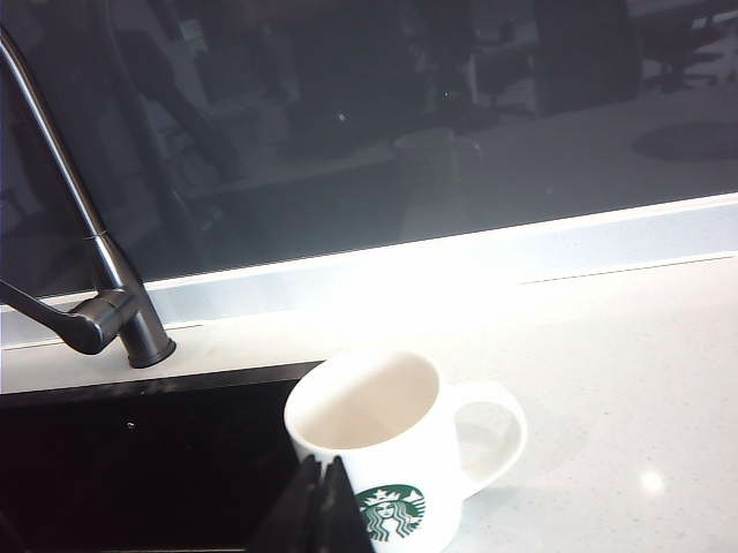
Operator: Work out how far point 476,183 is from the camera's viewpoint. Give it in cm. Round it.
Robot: 50 cm.
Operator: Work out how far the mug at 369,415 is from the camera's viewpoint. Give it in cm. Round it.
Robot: 31 cm.
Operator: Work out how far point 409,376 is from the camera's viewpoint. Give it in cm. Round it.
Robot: 29 cm.
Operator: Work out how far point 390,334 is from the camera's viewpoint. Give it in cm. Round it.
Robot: 49 cm.
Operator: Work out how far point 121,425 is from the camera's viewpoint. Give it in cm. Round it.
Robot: 45 cm.
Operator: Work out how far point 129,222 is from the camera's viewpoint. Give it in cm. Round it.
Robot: 57 cm.
